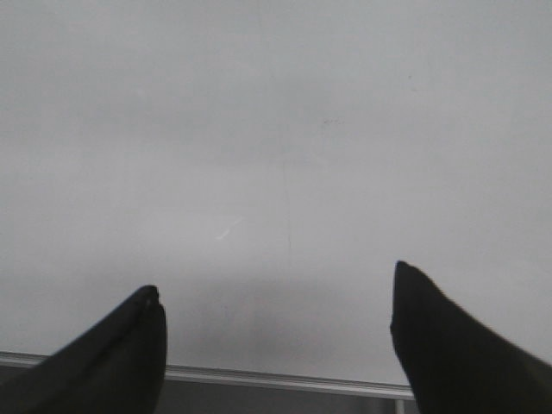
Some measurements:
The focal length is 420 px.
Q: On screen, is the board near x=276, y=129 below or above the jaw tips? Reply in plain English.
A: In the 2D image, the board near x=276, y=129 is above the jaw tips.
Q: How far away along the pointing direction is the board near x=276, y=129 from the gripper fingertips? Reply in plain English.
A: The approach-axis offset between the TCP and the board near x=276, y=129 is 17 centimeters.
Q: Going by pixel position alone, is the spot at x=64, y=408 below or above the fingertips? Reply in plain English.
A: In the photo, the spot at x=64, y=408 is below the fingertips.
